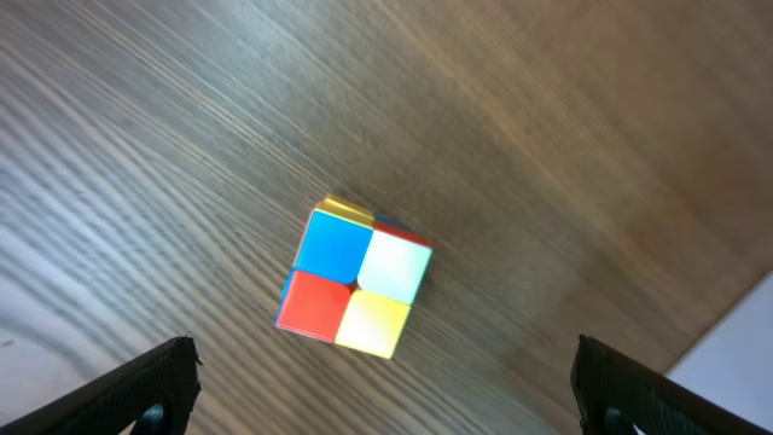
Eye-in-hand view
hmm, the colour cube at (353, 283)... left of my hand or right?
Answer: Confirmed: left.
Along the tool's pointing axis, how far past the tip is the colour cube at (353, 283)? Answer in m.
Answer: Looks like 0.058 m.
